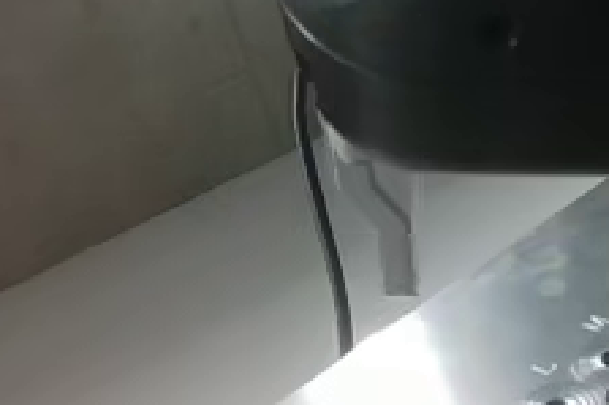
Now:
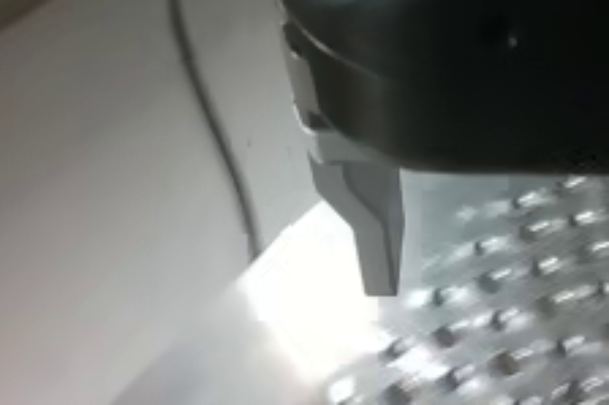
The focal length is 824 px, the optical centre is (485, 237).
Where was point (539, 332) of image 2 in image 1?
out of view
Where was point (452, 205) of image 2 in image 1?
[583, 312]
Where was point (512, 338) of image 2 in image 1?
out of view
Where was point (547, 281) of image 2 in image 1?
out of view
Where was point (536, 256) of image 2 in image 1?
out of view
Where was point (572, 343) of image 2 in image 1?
out of view
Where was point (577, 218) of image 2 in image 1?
out of view
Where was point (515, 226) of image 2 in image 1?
out of view
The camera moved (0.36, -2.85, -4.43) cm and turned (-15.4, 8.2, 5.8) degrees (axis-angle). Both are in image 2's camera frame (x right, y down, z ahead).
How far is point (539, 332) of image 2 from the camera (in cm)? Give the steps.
In image 1: out of view, so can't triangulate
Depth by eye ≈ 21.0 cm
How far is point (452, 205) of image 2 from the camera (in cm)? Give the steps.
In image 1: (583, 312)
Lens distortion: small
With the camera's turn undone = (583, 312) rotated by (15.4, -8.2, -5.8) degrees = (460, 85)
Disparity in y = 85 - 205 = -120 px
Pixels from centre = 85 - 237 = -152 px
Depth = (focal length * move down - pixels from centre * move ahead) / disparity = (824 * (-2.85) - (-152) * (-4.43)) / (-120) = (-2348.4 - 673.36) / (-120) = -3021.76 / (-120) = 25.2 cm
